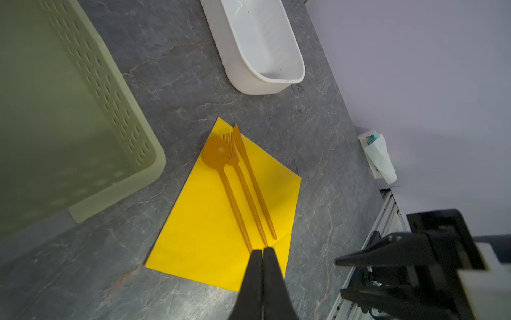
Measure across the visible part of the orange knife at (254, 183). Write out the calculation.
Real span ≈ 18.2 cm
Opposite edges: (234, 127), (274, 238)
Apparent span = √((274 − 234)² + (238 − 127)²) = 118 px
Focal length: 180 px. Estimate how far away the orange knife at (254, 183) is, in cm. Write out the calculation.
Depth = focal length × real span ÷ apparent span = 180 × 18.2 ÷ 118 = 27.8 cm
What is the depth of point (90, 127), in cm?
18.8
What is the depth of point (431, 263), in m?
0.140
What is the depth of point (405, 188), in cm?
63.0
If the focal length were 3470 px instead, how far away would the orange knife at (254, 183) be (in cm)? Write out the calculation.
Depth = focal length × real span ÷ apparent span = 3470 × 18.2 ÷ 118 = 535.2 cm
